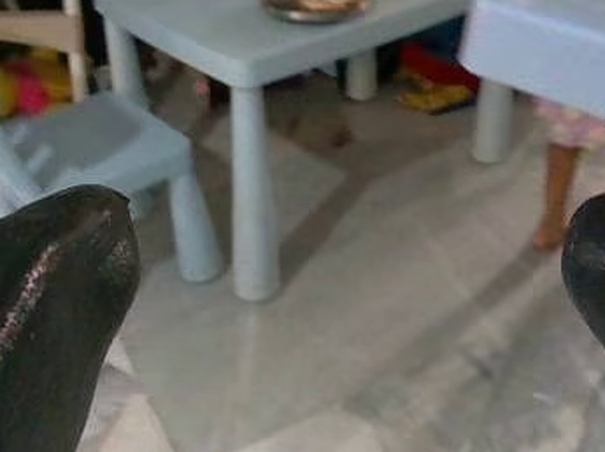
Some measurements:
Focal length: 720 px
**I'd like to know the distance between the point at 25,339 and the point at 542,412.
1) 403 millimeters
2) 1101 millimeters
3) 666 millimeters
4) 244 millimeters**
2

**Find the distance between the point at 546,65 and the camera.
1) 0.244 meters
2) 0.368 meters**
2

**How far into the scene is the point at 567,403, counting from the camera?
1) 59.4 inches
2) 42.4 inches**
2

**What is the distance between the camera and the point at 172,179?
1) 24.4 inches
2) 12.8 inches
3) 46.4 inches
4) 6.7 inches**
3

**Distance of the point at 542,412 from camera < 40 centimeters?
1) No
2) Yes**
1

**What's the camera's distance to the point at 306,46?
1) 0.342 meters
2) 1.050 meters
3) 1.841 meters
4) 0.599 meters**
2

